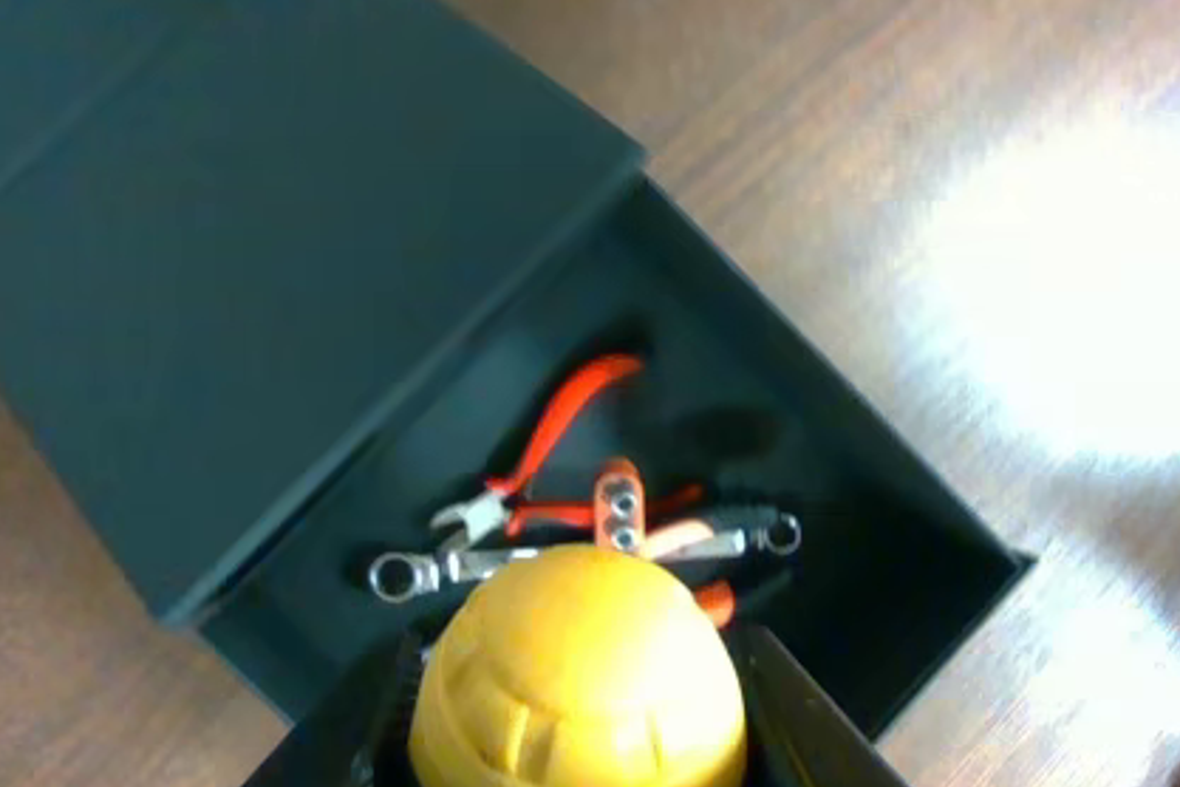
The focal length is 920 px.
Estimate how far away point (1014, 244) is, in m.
0.390
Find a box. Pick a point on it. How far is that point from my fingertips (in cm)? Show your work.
Where the fingertips would meet: at (571, 675), depth ≈ 9.5 cm
Box: at (278, 233), depth ≈ 30.0 cm
Forward = object depth - fingertip depth = 30.0 - 9.5 = 20.5 cm
Right of the fingertips ≈ -9.8 cm
Down from the fingertips ≈ -7.2 cm
Total distance = √(forward² + right² + down²) = √(20.5² + (-9.8)² + (-7.2)²) = 23.8 cm
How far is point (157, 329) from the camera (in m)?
0.296
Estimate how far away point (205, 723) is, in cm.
33.8
